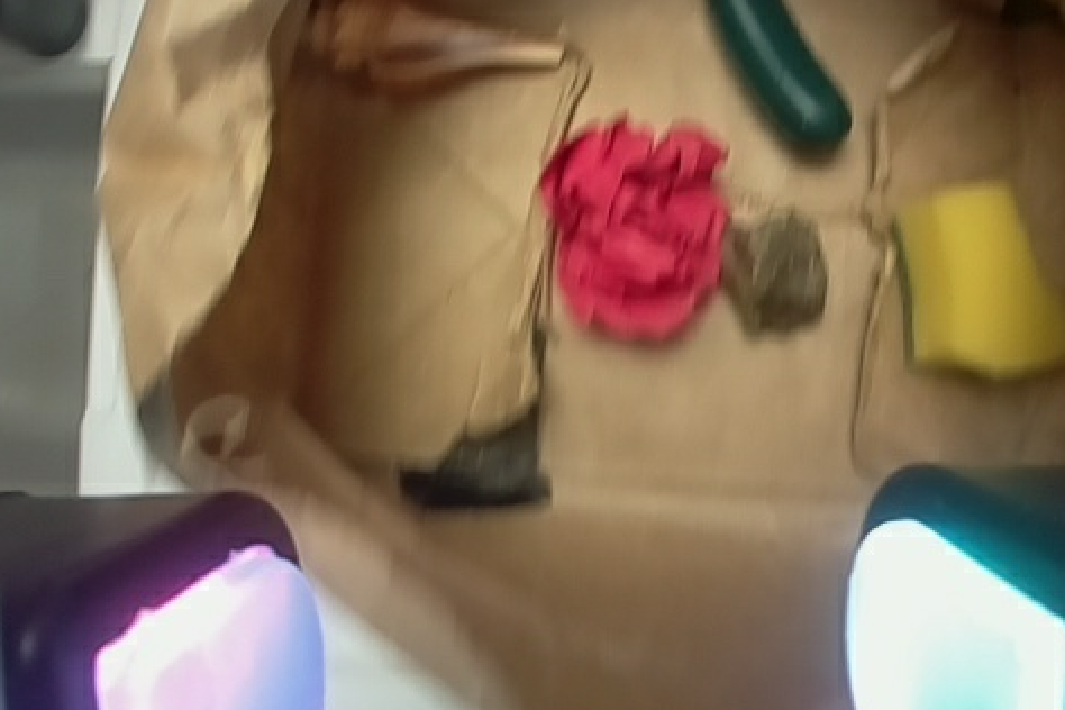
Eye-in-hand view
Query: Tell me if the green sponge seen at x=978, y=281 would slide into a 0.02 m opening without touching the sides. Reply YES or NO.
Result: NO
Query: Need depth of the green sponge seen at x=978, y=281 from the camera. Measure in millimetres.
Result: about 207 mm
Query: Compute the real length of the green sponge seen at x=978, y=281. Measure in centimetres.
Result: about 5.5 cm
